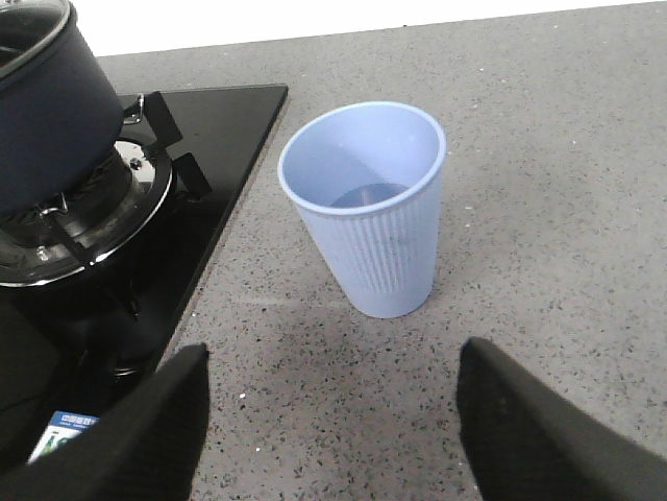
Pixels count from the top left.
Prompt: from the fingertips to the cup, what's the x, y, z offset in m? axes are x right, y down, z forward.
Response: (0.012, -0.071, 0.174)

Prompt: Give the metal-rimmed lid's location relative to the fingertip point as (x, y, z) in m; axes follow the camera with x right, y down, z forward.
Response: (-0.228, -0.196, 0.258)

